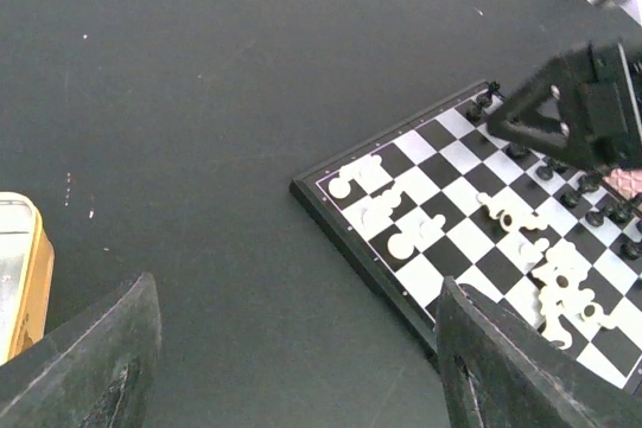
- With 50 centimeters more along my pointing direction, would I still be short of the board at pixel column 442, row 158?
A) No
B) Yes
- A
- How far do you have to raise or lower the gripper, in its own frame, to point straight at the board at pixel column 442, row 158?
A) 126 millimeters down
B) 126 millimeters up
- A
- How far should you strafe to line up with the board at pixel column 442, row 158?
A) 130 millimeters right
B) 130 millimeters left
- A
